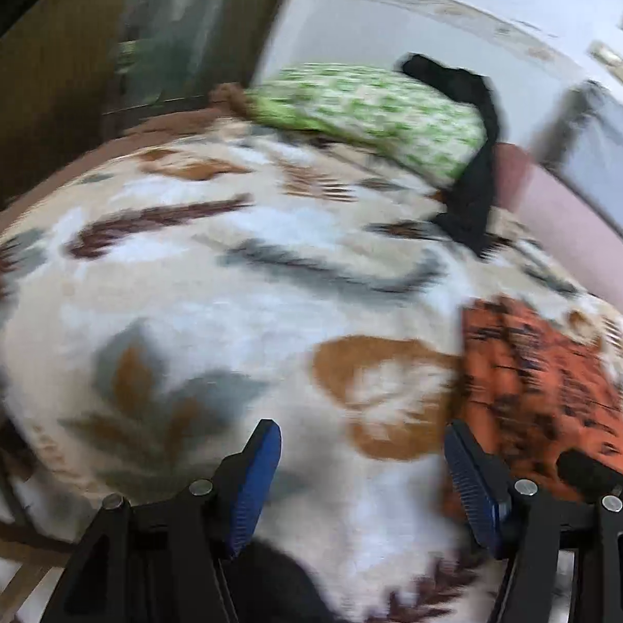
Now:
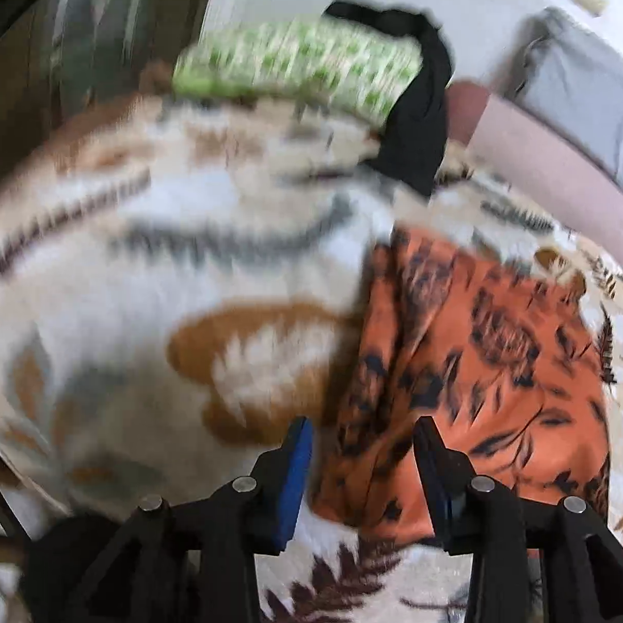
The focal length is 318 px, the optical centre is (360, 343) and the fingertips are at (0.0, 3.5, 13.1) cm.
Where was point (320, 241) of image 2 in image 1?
[418, 290]
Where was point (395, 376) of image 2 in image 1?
[523, 417]
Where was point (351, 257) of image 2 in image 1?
[448, 309]
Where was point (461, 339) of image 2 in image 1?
[555, 392]
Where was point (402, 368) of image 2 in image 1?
[529, 411]
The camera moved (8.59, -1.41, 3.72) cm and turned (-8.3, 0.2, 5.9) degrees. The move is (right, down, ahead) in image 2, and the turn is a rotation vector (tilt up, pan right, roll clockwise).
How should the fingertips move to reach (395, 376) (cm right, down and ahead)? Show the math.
Match in image 1: (523, 417)
Lens distortion: too large to triangulate
Estimated depth ≈ 17.2 cm
Right of the camera = (x - centre x) × depth / focal length = (395 - 360) × 17.2 / 318 = 1.9 cm
Down from the camera = (y - centre y) × depth / focal length = (376 - 343) × 17.2 / 318 = 1.8 cm
Offset = (right, down, depth) - fingertips = (1.9, 1.8, 17.2) - (0.0, 3.5, 13.1) = (1.9, -1.7, 4.1) cm
Between the fingers? no
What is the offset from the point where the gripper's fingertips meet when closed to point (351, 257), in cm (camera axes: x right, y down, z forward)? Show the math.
Match in image 1: (448, 309)
Lens distortion: small
Without the rotation = (448, 309) rotated by (8.3, -0.2, -5.9) degrees = (443, 252)
Disparity in x = 443 - 351 = 92 px
Pixels from centre = 443 - 360 = 83 px
Depth = (focal length × move right - pixels from centre × move ahead) / disparity = (318 × 8.59 - 83 × 3.72) / 92 = (2731.62 - 308.76) / 92 = 2422.86 / 92 = 26.3 cm
Right of the camera ≈ -0.8 cm
Down from the camera ≈ -7.3 cm
Offset = (right, down, depth) - fingertips = (-0.8, -7.3, 26.3) - (0.0, 3.5, 13.1) = (-0.8, -10.8, 13.2) cm
Between the fingers? no
